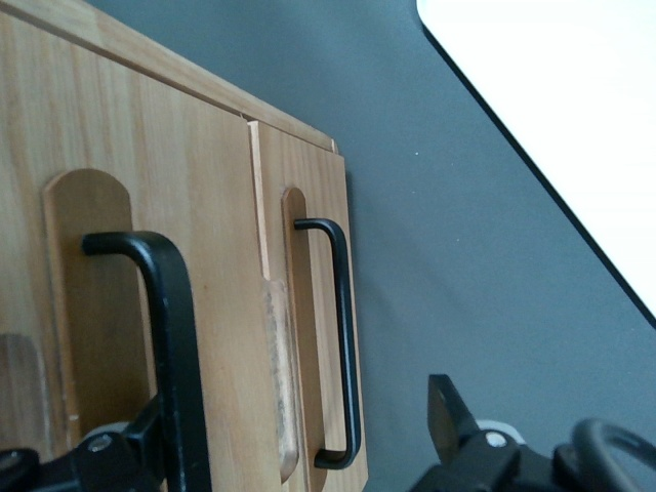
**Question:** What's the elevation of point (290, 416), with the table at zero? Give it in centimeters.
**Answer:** 15.2 centimetres

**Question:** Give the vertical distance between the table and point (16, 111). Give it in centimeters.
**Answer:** 29.1 centimetres

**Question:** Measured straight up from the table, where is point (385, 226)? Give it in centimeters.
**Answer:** 0.0 centimetres

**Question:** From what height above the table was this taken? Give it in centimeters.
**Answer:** 36.9 centimetres

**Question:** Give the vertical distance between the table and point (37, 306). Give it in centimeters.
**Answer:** 29.4 centimetres

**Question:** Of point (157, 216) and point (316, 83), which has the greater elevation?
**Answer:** point (157, 216)

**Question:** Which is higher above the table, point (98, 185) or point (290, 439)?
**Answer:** point (98, 185)

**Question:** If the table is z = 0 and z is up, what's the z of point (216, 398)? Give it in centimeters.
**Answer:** 21.9 centimetres

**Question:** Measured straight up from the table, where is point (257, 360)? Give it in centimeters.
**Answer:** 18.0 centimetres

